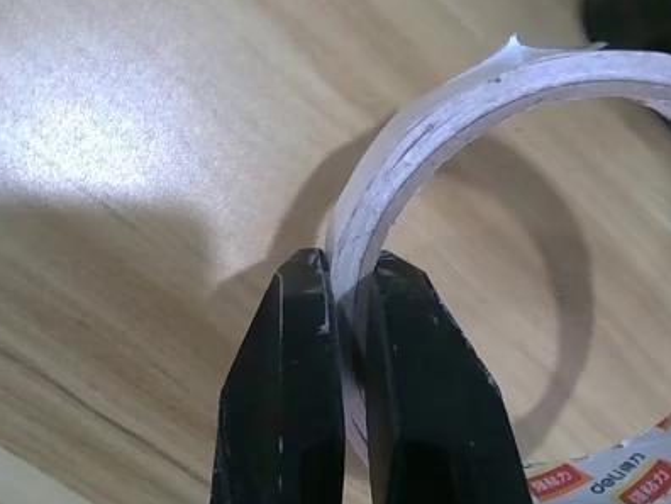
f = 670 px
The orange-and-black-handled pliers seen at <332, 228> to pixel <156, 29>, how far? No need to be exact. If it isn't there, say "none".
none
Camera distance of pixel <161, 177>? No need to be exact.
131 mm.
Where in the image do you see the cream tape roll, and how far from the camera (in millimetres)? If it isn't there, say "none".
<637, 270>, 173 mm
